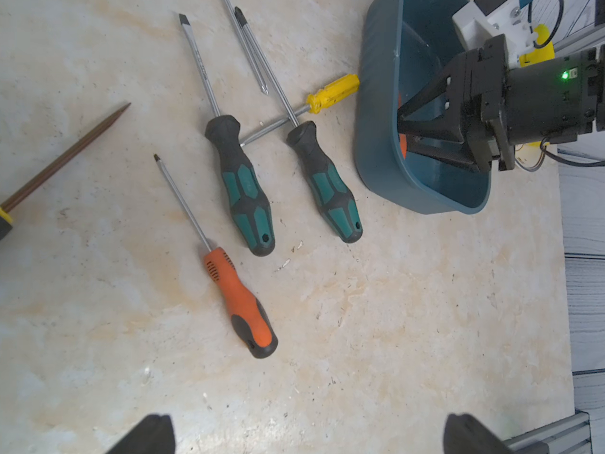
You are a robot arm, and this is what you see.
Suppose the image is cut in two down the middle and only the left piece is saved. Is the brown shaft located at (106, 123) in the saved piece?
yes
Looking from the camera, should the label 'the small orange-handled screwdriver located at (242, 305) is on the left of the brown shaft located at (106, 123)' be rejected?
yes
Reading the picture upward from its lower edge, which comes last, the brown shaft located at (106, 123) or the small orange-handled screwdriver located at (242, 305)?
the brown shaft
